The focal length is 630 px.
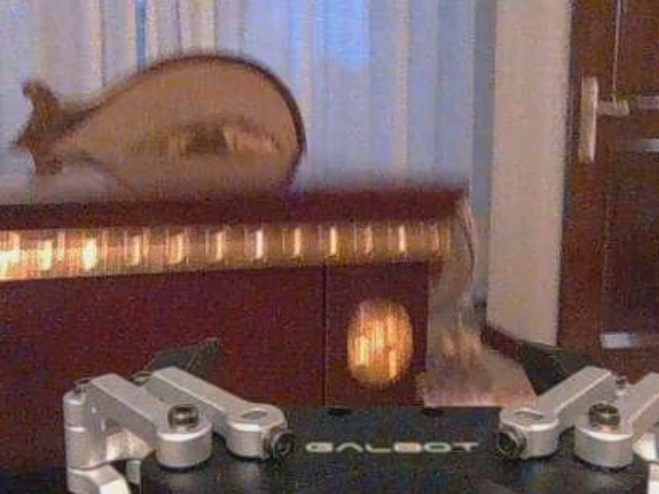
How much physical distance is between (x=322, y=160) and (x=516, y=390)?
4.070 feet

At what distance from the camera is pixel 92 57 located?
8.020 ft

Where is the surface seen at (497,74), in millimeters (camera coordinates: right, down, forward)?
(655, -672, 2404)

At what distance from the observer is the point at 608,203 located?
1976 mm

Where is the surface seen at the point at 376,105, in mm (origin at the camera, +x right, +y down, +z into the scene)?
(214, -640, 2804)

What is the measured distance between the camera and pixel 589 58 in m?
1.901

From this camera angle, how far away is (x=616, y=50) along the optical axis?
189.7cm

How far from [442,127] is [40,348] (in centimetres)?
271.5

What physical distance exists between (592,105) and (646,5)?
1.165 ft

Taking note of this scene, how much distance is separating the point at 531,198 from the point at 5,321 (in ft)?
6.928

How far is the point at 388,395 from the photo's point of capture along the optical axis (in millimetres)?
396

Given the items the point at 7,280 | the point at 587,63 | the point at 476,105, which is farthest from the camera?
the point at 476,105

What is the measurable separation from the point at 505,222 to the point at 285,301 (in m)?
2.162

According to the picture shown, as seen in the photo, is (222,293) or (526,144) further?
(526,144)

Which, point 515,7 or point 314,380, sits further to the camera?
point 515,7

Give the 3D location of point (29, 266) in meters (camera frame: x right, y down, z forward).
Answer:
(-0.153, 0.010, 0.323)

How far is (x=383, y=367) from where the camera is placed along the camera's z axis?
0.388 m

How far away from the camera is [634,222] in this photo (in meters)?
1.995

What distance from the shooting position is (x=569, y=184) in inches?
79.20

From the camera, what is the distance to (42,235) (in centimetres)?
32.4

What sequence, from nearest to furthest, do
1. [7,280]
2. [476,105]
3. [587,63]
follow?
[7,280] < [587,63] < [476,105]

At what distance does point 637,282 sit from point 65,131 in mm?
1869

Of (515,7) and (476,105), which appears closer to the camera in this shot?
(515,7)
